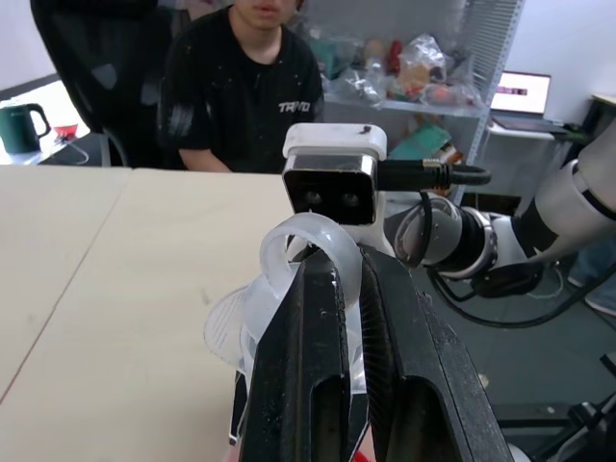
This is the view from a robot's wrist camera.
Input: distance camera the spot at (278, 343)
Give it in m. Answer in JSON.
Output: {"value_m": 0.066}
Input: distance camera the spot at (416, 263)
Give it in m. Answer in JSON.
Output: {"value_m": 0.296}
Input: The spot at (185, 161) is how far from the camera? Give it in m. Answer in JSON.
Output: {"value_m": 0.981}
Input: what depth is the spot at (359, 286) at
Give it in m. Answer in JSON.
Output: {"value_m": 0.093}
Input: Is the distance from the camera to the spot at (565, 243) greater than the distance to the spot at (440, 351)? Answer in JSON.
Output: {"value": true}
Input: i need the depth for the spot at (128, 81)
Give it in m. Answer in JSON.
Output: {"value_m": 1.042}
